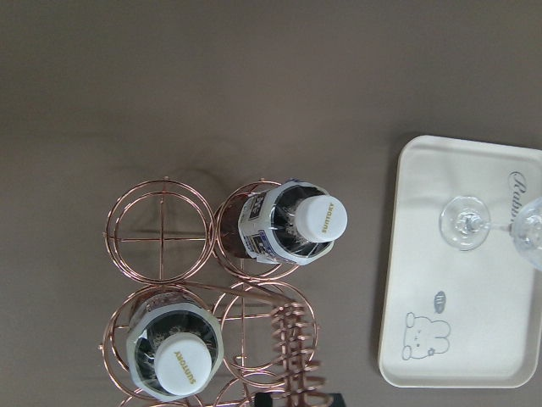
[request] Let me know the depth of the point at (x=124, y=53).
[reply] 427 mm
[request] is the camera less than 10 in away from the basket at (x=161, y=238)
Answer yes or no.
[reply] No
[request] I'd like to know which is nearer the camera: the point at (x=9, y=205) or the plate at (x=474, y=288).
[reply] The point at (x=9, y=205)
